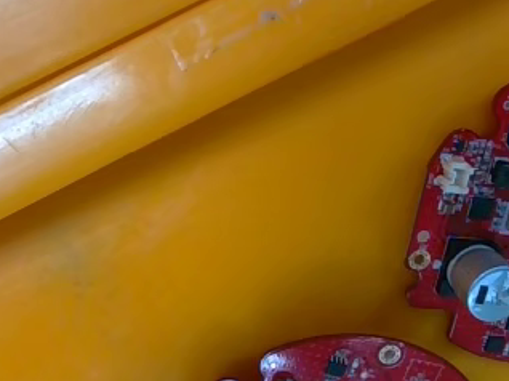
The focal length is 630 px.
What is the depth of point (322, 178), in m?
0.17
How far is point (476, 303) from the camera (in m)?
0.16
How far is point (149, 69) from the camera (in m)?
0.10
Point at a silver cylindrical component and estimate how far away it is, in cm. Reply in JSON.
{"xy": [484, 280], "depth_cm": 15.9}
